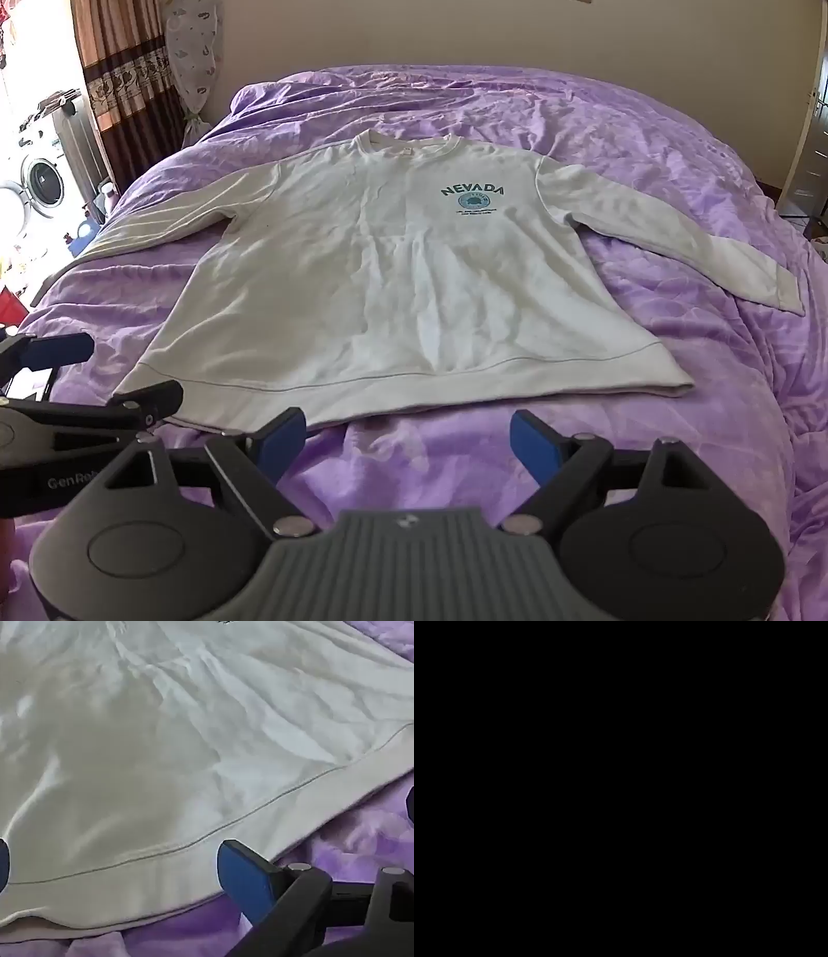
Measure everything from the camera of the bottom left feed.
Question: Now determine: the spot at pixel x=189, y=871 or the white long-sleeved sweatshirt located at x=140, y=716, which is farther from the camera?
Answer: white long-sleeved sweatshirt located at x=140, y=716

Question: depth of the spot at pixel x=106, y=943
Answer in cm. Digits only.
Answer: 23.4

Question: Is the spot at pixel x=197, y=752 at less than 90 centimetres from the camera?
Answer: yes

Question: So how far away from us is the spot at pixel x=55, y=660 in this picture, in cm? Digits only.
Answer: 48.1

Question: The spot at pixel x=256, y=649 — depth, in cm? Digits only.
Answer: 48.7

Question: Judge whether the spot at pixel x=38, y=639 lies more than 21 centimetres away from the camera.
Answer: yes

